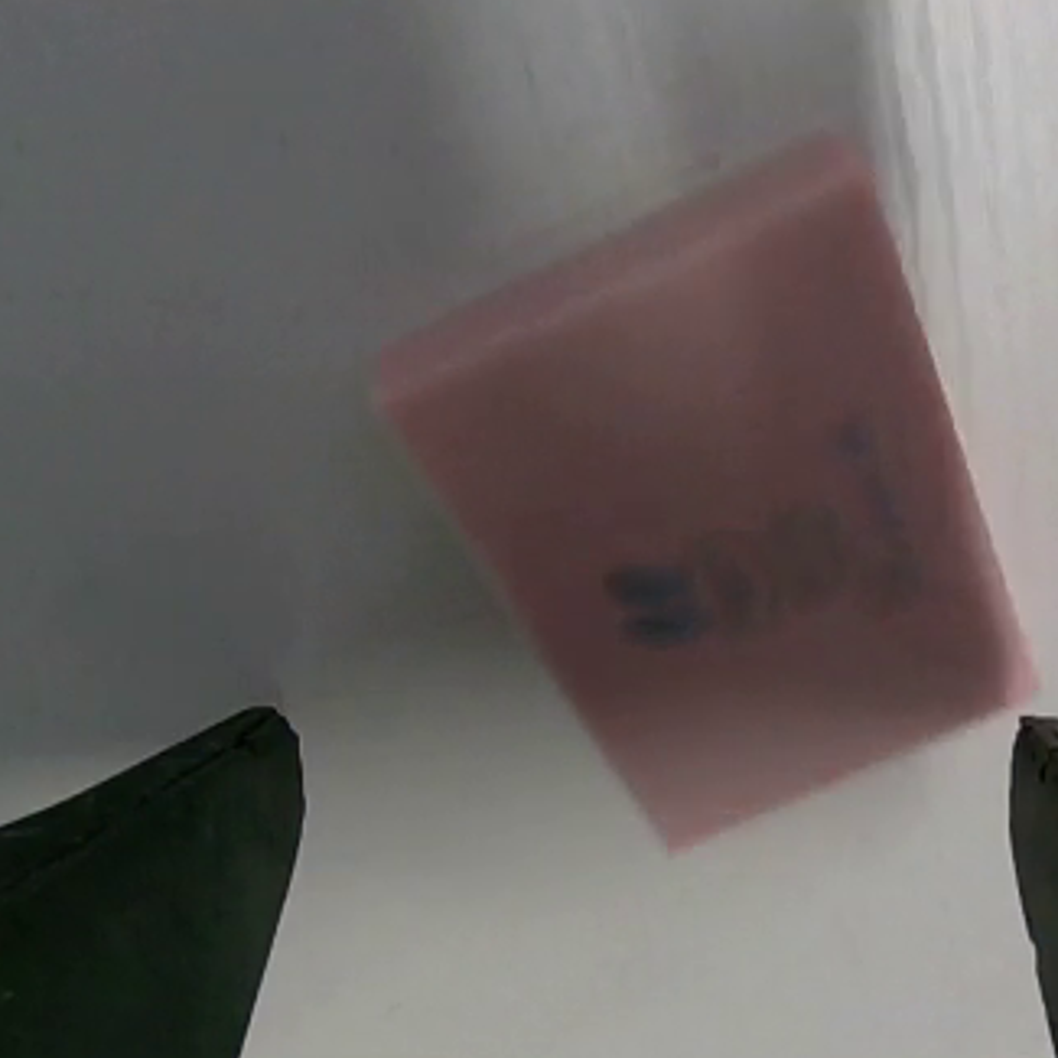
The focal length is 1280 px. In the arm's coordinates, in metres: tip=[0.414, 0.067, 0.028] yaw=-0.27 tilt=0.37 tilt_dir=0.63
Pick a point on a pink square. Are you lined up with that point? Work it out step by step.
Pink square: pixel (688, 437)
Spot straight below the gripper: (638, 709)
Offset right in the image ~ 0.005 m
Offset up in the image ~ 0.037 m
Image right, in the arm's axes = (cos(yaw), sin(yaw)) = (cos(-0.27), sin(-0.27)) = (0.964, -0.267)
Image up, in the arm's axes = (-sin(yaw), cos(yaw)) = (0.267, 0.964)
Move = offset right * image right + offset up * image up = 0.005 * (0.964, -0.267) + 0.037 * (0.267, 0.964) = (0.015, 0.034) m
New position = tip + move = (0.414, 0.067) + (0.015, 0.034) = (0.429, 0.101) m
Distance to move = sqrt(0.015**2 + 0.034**2) = 0.037 m
Lined up (within 0.02 m)? 0.037 >= 0.02, so no
